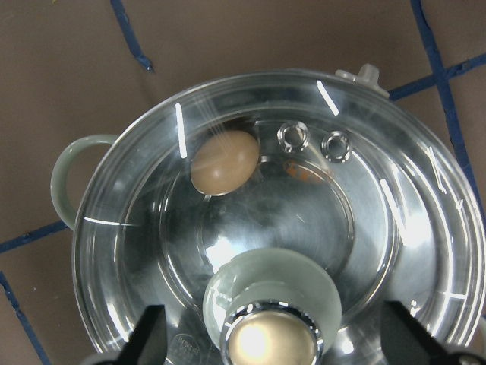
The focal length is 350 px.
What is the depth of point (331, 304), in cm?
21.4
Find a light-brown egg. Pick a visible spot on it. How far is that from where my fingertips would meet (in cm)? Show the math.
Where the fingertips would meet: pixel (271, 312), depth: about 16.0 cm
Light-brown egg: pixel (225, 163), depth: about 26.0 cm
Forward = object depth - fingertip depth = 26.0 - 16.0 = 10.0 cm
Right of the fingertips: about -2.7 cm
Down from the fingertips: about -7.3 cm
Total distance = sqrt(forward^2 + right^2 + down^2) = sqrt(10.0^2 + (-2.7)^2 + (-7.3)^2) = 12.7 cm
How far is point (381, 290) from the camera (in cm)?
27.1
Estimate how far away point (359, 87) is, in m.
0.19
